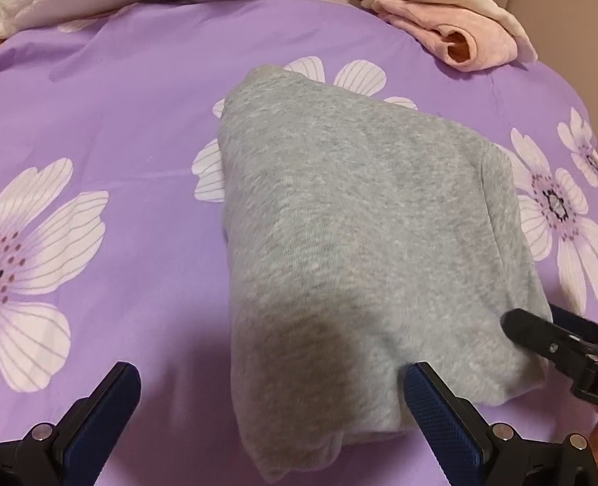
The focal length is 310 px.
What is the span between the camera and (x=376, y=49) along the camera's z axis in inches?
13.63

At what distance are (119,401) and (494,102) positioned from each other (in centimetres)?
51.8

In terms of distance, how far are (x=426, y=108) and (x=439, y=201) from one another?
20.1cm

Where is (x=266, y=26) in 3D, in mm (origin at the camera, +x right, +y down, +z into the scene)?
(-34, -274, 326)

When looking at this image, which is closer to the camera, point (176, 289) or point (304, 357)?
point (304, 357)

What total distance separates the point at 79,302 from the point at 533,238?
38.0cm

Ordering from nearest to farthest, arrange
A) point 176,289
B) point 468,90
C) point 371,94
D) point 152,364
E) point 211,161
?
point 152,364, point 176,289, point 211,161, point 371,94, point 468,90

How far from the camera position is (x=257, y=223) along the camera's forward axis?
136mm

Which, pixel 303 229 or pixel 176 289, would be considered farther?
pixel 176 289

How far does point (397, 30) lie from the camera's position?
0.369 metres

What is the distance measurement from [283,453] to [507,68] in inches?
24.20

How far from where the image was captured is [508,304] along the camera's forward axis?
0.152 metres

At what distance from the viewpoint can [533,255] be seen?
232mm

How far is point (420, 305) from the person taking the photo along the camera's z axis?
136mm

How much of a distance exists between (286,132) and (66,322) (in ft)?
0.573

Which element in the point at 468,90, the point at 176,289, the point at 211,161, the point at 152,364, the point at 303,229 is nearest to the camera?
the point at 303,229

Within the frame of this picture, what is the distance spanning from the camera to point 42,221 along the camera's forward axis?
0.189 metres

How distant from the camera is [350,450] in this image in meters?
0.136

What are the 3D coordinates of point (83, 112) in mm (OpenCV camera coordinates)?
(-228, -149, 261)

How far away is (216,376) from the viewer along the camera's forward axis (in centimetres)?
15.1

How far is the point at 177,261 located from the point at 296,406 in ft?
0.403

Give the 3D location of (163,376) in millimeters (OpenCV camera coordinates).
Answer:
(-71, 70, 145)

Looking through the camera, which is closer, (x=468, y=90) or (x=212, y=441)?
(x=212, y=441)
